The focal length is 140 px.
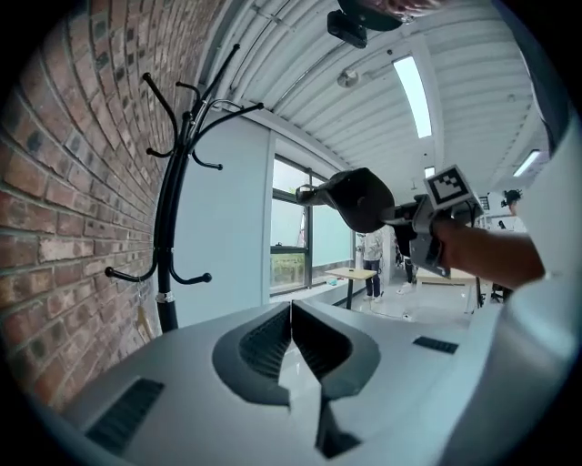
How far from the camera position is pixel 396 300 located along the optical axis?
2.40m

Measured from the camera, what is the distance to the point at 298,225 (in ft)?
7.99

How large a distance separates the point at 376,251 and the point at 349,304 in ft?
3.93

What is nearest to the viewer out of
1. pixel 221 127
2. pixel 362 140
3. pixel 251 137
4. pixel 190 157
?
pixel 190 157

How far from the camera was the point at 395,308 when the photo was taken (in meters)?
2.06

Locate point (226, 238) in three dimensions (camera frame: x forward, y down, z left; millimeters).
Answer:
(1300, 60, 656)

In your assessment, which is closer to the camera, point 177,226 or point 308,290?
point 177,226

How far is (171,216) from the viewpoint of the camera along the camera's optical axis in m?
0.27

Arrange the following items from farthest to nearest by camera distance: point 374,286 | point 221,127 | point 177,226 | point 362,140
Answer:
point 374,286 > point 362,140 > point 221,127 > point 177,226

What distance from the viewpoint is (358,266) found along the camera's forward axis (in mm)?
3566

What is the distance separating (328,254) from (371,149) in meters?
2.34

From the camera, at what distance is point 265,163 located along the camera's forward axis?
1.63 m

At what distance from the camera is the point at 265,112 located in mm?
1517

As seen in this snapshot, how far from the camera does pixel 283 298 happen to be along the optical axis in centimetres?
192.8

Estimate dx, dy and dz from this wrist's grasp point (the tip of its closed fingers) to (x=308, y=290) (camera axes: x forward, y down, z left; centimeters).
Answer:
(220.4, 99.0, -28.2)

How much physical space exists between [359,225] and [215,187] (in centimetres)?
139.3

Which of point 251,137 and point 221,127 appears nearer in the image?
point 221,127

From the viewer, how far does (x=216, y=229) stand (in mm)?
1240

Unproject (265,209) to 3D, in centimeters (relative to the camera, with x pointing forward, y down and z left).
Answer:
(160.0, -26.4, 32.3)

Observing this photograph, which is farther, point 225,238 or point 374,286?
point 374,286

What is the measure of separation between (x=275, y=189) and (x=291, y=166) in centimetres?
66.6

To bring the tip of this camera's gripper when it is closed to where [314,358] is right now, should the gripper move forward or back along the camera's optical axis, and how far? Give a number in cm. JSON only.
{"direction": "back", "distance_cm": 3.8}

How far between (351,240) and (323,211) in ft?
4.52

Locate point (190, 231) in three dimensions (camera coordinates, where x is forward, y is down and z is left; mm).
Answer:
(1084, -3, 925)

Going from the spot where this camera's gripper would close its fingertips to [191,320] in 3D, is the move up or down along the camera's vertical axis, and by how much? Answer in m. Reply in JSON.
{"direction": "down", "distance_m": 0.796}

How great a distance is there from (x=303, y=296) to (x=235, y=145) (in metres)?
2.30

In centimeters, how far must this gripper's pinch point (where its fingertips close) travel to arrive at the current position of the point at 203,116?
49.8
